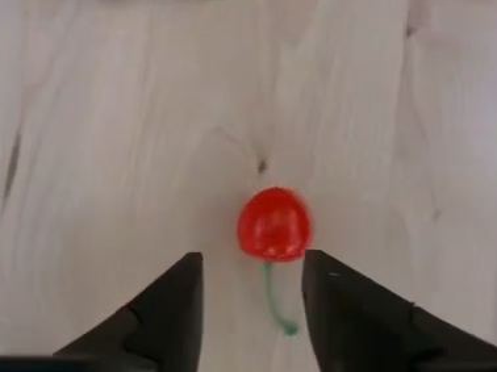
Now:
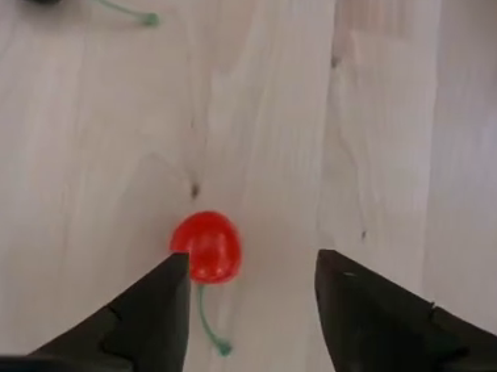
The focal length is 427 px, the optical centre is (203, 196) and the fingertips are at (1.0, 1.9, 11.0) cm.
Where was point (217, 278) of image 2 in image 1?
[287, 255]
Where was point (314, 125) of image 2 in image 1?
[387, 99]
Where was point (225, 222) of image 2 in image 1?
[295, 199]
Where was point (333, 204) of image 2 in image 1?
[405, 182]
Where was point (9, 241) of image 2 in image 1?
[76, 217]
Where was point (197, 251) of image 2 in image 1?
[266, 230]
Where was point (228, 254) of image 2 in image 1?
[299, 231]
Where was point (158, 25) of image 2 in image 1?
out of view
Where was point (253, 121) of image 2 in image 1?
[322, 95]
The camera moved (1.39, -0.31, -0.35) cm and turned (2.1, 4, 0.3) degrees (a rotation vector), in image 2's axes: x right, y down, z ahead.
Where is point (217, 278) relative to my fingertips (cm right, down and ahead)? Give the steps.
In image 1: (287, 255)
Lens distortion: small
Without the rotation = (287, 255) rotated by (-2.1, -4, -0.3) degrees = (257, 270)
Disparity in x = 257 - 217 = 40 px
Pixels from centre = 257 - 203 = 54 px
Depth = (focal length · move right - pixels from centre · move ahead) / disparity = (427 · 1.39 - 54 · (-0.35)) / 40 = (593.53 - (-18.9)) / 40 = 612.43 / 40 = 15.3 cm
Right of the camera = (x - centre x) · depth / focal length = (217 - 203) · 15.3 / 427 = 0.5 cm
Down from the camera = (y - centre y) · depth / focal length = (278 - 196) · 15.3 / 427 = 2.9 cm
From the fingertips = (right, down, depth) - fingertips = (0.5, 2.9, 15.3) - (1.0, 1.9, 11.0) = (-0.5, 1.0, 4.3) cm
Between the fingers? no
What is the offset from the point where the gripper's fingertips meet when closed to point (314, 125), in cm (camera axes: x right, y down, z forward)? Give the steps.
In image 1: (387, 99)
Lens distortion: small
Without the rotation = (387, 99) rotated by (-2.1, -4, -0.3) degrees = (351, 117)
Disparity in x = 351 - 314 = 37 px
Pixels from centre = 351 - 203 = 148 px
Depth = (focal length · move right - pixels from centre · move ahead) / disparity = (427 · 1.39 - 148 · (-0.35)) / 37 = (593.53 - (-51.8)) / 37 = 645.33 / 37 = 17.4 cm
Right of the camera = (x - centre x) · depth / focal length = (314 - 203) · 17.4 / 427 = 4.5 cm
Down from the camera = (y - centre y) · depth / focal length = (125 - 196) · 17.4 / 427 = -2.9 cm
From the fingertips = (right, down, depth) - fingertips = (4.5, -2.9, 17.4) - (1.0, 1.9, 11.0) = (3.5, -4.8, 6.4) cm
Between the fingers? no
